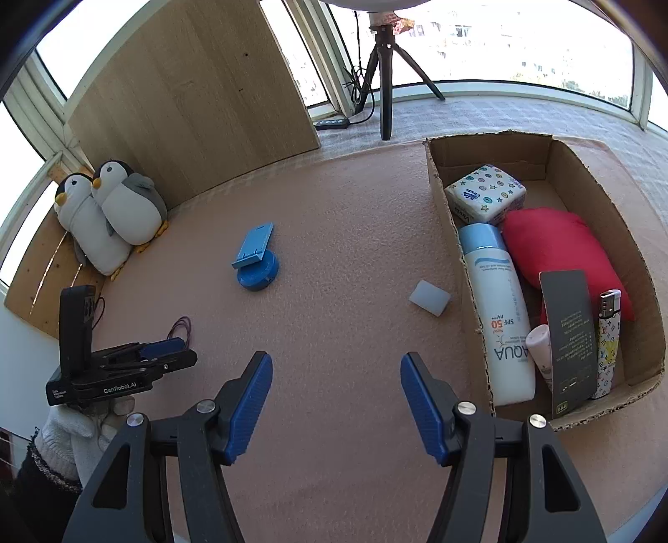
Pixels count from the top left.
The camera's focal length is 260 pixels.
From where the picture was taken, the patterned tissue pack is about 0.19 meters away.
In reality, the small translucent white block is 0.02 meters wide.
